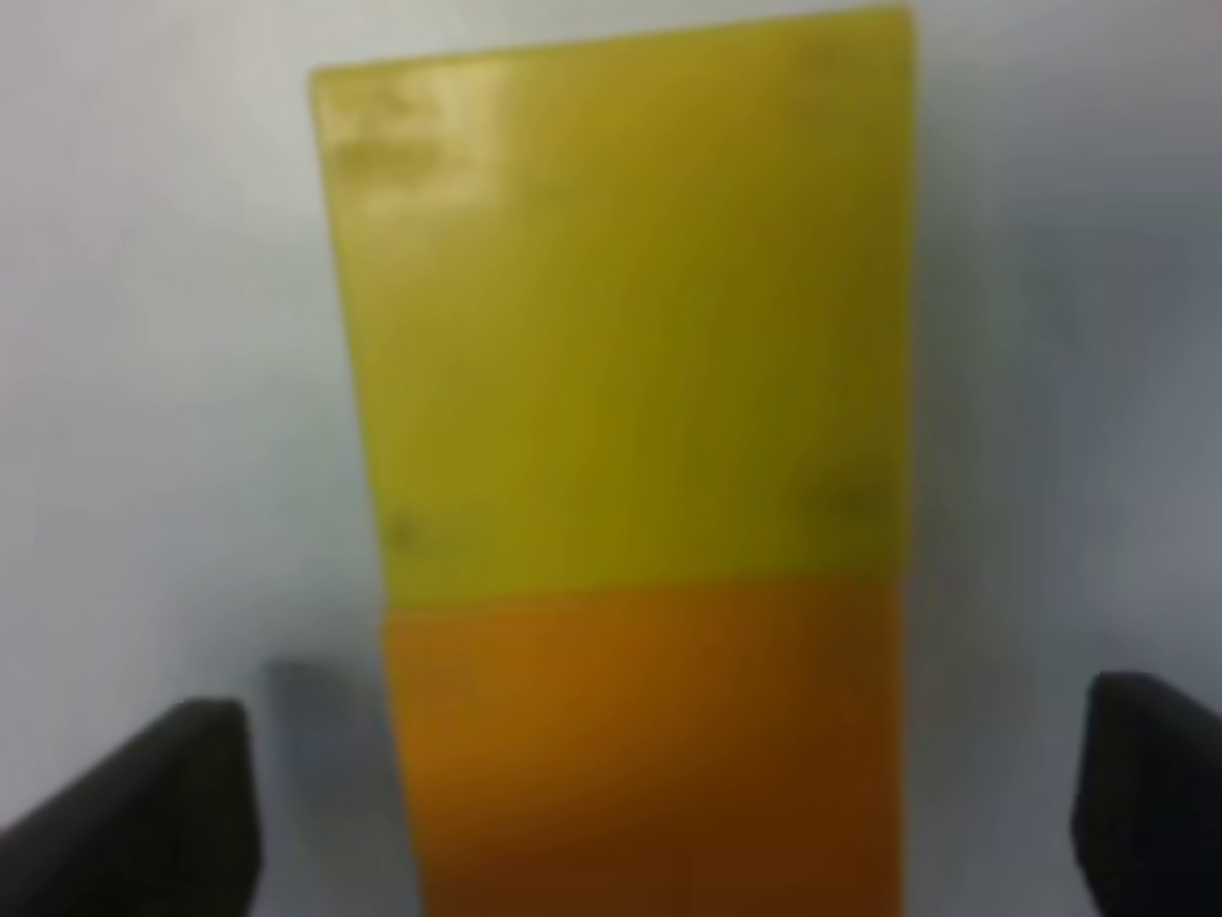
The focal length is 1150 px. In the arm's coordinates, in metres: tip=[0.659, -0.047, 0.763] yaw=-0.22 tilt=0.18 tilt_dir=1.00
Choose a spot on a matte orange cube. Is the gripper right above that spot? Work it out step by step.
Matte orange cube: at (642, 747)
Going straight down, the gripper lands at: (651, 761)
Error right in the picture ≈ -0.002 m
Error up in the picture ≈ 0.009 m
Picture right, in the arm's axes = (cos(yaw), sin(yaw)) = (cos(-0.22), sin(-0.22)) = (0.976, -0.218)
Picture up, in the arm's axes = (-sin(yaw), cos(yaw)) = (0.218, 0.976)
Move = error right × picture right + error up × picture up = -0.002 × (0.976, -0.218) + 0.009 × (0.218, 0.976) = (0.000, 0.009) m
Target = tip + move = (0.659, -0.047) + (0.000, 0.009) = (0.659, -0.038) m
Length of the move = √(0.000² + 0.009²) = 0.009 m
Lined up (within 0.02 m)? 0.009 < 0.02, so yes
